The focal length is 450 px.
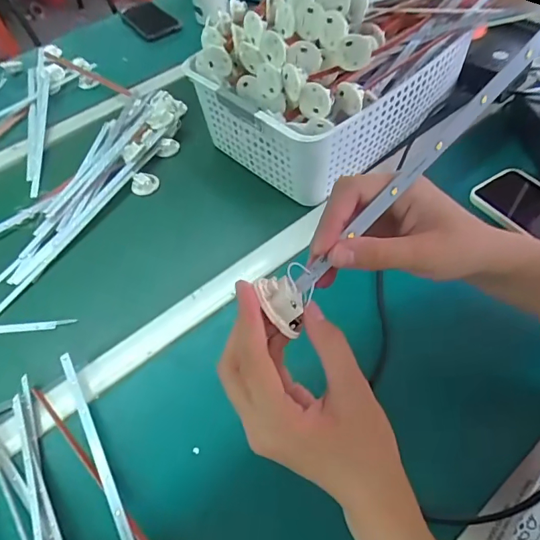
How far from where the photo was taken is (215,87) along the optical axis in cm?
55.4

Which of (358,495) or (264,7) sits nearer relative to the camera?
(358,495)

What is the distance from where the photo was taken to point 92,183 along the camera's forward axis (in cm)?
63.4

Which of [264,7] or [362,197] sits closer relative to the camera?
[362,197]

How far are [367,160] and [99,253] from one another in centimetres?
37.4

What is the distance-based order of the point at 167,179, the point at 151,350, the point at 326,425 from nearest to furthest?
the point at 326,425
the point at 151,350
the point at 167,179

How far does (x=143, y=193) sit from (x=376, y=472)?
0.503 metres

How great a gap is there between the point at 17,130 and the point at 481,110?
72.2 cm

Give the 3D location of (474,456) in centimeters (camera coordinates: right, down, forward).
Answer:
(19.5, 17.8, 43.0)

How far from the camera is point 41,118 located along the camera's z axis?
739 mm

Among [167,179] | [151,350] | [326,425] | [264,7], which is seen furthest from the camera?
[167,179]

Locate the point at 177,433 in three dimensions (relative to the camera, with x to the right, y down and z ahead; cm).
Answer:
(-8.6, 15.3, 42.1)

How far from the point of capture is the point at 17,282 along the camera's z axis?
1.824 feet

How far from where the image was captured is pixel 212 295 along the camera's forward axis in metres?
0.511

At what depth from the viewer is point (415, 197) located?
249 mm

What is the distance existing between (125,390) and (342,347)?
0.941ft

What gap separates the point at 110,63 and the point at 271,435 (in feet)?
3.407

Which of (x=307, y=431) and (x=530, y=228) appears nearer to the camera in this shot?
(x=307, y=431)

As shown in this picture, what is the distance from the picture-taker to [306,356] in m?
0.270

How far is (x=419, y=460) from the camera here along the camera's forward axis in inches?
17.25

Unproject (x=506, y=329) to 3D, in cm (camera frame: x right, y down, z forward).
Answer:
(22.2, 5.5, 42.2)

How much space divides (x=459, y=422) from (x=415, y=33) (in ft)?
1.469

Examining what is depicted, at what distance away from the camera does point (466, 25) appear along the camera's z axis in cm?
55.3
